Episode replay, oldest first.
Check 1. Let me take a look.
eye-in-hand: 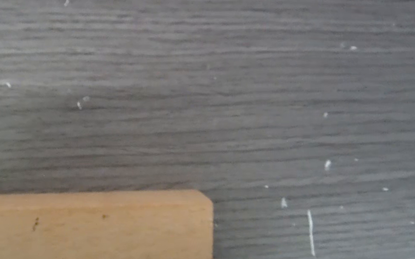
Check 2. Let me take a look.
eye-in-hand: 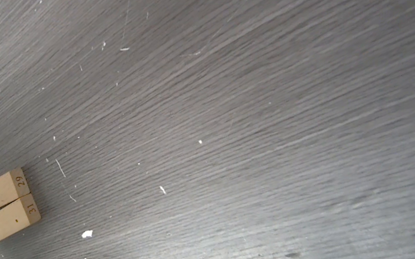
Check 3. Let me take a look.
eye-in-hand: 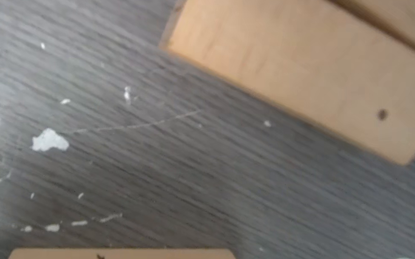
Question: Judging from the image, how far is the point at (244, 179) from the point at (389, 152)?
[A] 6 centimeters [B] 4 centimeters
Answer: [B]

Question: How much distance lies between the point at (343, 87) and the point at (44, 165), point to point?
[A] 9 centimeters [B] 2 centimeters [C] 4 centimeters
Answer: [A]

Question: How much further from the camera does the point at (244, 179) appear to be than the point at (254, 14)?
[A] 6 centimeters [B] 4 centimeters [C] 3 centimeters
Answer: [C]

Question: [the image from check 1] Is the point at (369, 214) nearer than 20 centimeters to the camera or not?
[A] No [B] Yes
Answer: [B]

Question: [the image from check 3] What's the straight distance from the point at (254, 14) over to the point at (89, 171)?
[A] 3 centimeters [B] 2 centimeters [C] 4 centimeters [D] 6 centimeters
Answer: [D]

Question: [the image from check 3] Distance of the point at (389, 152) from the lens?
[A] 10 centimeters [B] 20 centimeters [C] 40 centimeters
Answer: [A]

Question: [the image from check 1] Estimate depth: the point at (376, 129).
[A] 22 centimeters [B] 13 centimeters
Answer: [B]

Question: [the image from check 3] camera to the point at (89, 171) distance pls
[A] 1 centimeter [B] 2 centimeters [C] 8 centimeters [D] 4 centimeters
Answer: [C]

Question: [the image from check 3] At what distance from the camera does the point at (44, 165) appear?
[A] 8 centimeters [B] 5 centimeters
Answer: [A]

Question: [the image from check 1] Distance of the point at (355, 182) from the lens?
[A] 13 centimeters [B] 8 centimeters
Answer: [A]

